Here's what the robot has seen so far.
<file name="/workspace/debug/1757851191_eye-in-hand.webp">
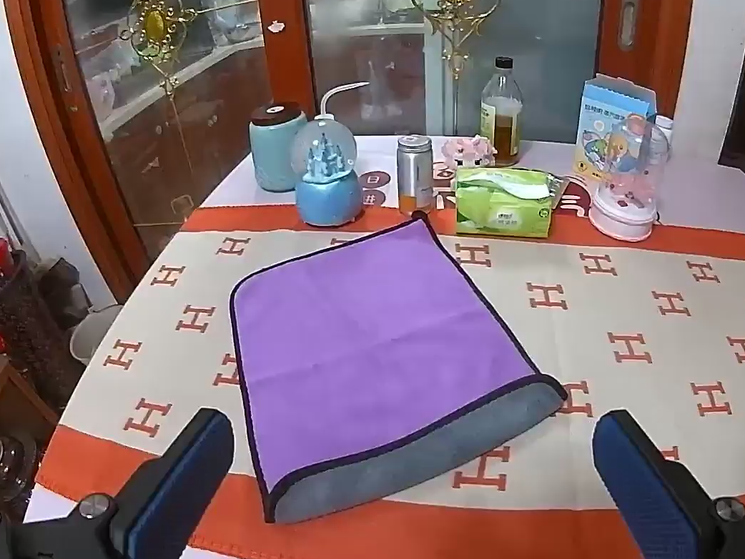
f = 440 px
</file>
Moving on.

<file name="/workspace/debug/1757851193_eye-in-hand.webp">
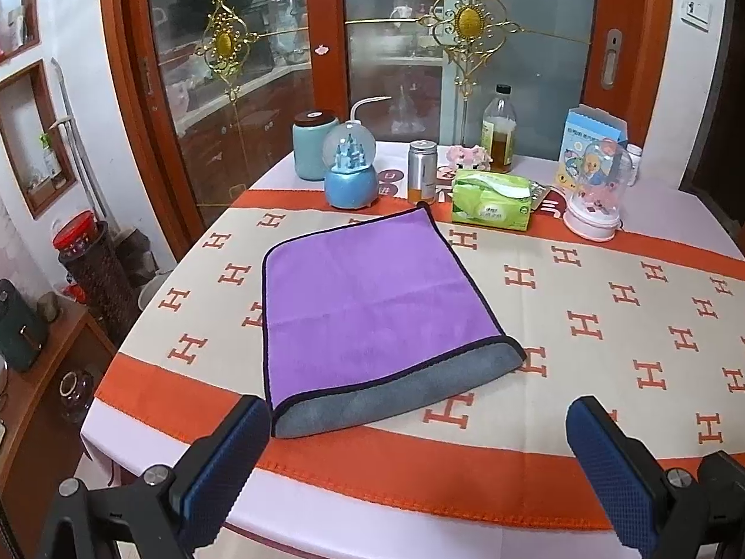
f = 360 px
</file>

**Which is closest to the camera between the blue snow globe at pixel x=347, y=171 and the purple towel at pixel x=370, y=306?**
purple towel

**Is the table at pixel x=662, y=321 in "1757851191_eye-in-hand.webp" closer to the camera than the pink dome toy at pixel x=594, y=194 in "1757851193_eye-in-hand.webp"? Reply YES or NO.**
YES

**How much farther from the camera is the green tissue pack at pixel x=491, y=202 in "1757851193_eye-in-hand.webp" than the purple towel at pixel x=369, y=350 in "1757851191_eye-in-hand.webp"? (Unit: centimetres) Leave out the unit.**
11

